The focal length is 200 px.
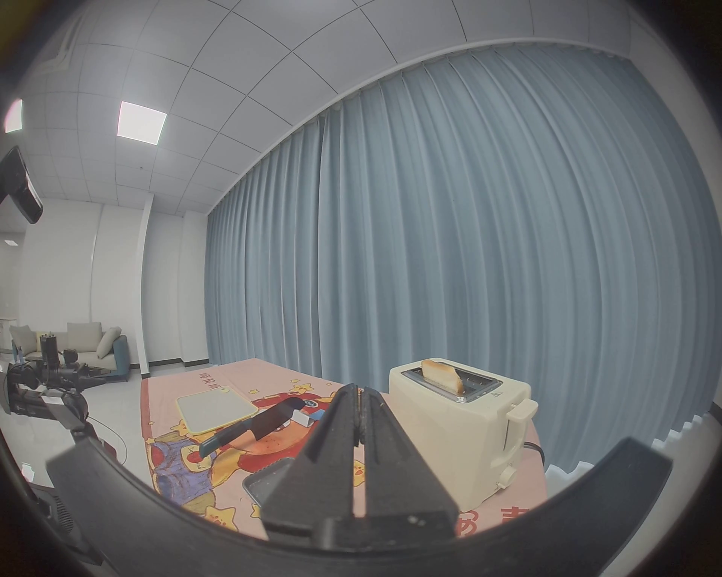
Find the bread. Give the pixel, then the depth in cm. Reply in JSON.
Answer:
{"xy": [441, 375], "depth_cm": 25.5}

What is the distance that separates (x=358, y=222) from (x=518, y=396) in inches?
48.73

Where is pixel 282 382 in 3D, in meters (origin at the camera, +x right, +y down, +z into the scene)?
(-0.292, 0.353, 0.651)

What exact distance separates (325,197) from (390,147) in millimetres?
584

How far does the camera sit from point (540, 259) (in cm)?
69.6

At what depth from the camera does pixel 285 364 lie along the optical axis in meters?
1.565

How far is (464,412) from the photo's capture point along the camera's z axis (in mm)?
184

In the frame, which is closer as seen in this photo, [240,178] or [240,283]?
[240,283]

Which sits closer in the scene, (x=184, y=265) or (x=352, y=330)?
(x=352, y=330)

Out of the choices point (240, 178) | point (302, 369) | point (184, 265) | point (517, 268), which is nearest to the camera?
point (517, 268)

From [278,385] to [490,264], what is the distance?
1033mm

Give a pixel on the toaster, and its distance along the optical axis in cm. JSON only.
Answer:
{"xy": [458, 429], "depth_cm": 18.5}

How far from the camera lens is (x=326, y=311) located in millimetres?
1295

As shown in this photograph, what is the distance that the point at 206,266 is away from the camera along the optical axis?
9.801 ft

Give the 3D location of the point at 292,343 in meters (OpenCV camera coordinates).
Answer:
(-0.552, 0.451, 1.493)

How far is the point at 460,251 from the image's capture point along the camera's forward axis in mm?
928

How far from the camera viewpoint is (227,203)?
2567mm

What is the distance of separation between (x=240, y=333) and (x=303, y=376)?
71.44 inches

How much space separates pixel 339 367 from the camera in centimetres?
126.9
